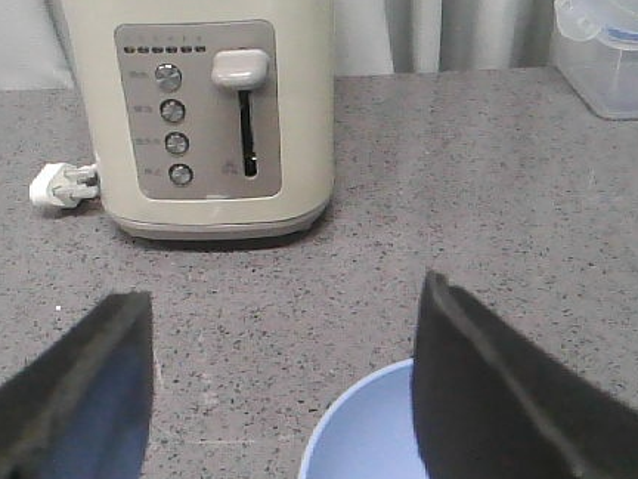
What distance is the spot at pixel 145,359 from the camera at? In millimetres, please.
111 mm
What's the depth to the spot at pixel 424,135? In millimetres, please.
567 mm
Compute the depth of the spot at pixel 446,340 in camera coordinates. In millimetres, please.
106 mm
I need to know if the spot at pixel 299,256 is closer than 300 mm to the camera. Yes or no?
no
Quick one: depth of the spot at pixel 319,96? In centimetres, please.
40.1 cm
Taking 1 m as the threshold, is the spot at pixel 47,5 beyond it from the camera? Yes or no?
no
